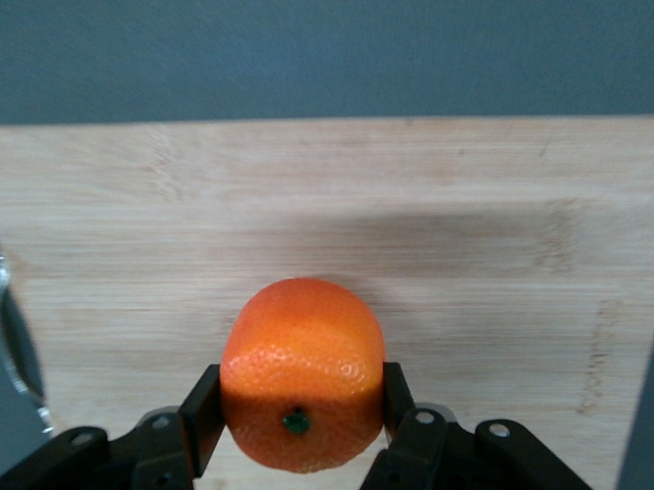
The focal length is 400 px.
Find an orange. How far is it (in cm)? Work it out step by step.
Pixel: (302, 362)
Edge pixels: (221, 372), (381, 377)
Size in the image = √((381 − 221)² + (377 − 372)²) = 160 px
True size ≈ 5.5 cm
Distance from the camera = focal length × true size / size in the image = 400 × 5.5 / 160 = 13.8 cm
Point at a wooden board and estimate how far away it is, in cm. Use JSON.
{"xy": [494, 239], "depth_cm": 18.5}
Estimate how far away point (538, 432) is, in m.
0.217
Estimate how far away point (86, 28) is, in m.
0.177
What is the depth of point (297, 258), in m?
0.192
